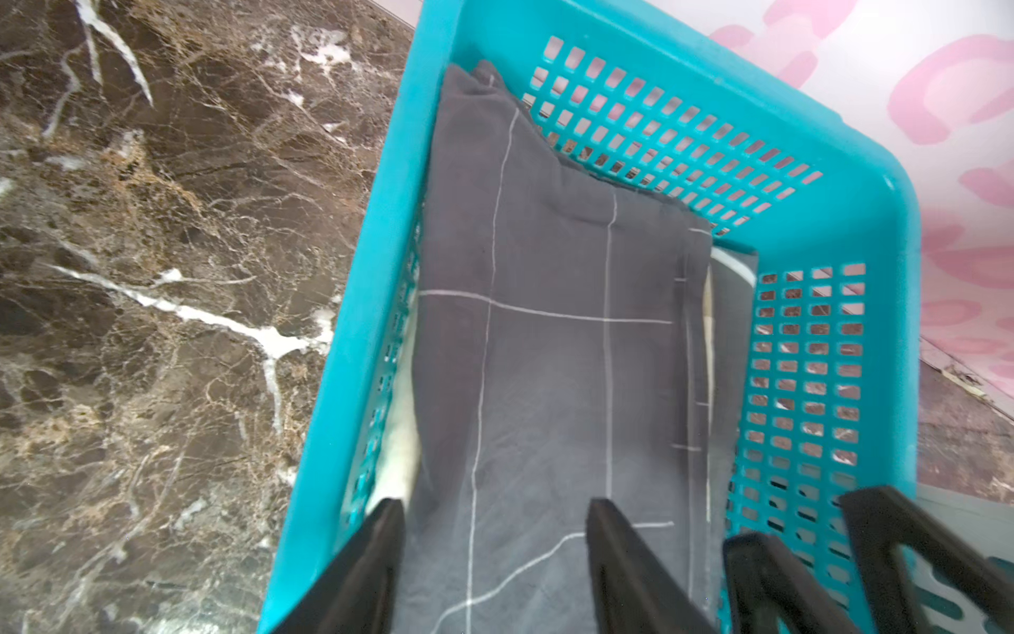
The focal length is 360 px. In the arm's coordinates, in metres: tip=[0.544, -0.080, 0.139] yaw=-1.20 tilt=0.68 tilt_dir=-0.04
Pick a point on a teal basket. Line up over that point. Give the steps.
Teal basket: pixel (667, 115)
Where the gripper would land: (434, 438)
Offset right in the picture ≈ 0.096 m
Offset up in the picture ≈ 0.149 m
Picture right, in the arm's axes = (cos(yaw), sin(yaw)) = (cos(-1.20), sin(-1.20)) = (0.362, -0.932)
Picture up, in the arm's axes = (-sin(yaw), cos(yaw)) = (0.932, 0.362)
Move = offset right × picture right + offset up × picture up = 0.096 × (0.362, -0.932) + 0.149 × (0.932, 0.362) = (0.174, -0.036) m
Target = tip + move = (0.544, -0.080) + (0.174, -0.036) = (0.718, -0.116) m
Distance to move = √(0.174² + (-0.036)²) = 0.178 m
Already lined up (within 0.02 m)? 0.178 ≥ 0.02, so no
